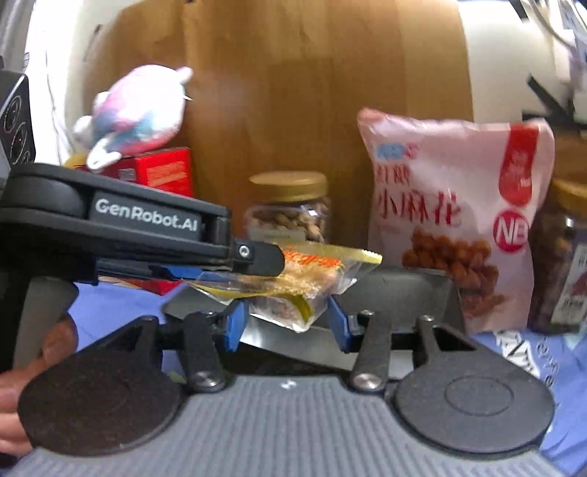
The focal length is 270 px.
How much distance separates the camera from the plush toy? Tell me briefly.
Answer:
Somewhere near 0.282 metres.
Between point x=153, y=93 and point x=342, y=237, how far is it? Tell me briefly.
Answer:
My estimate is 0.324 metres.
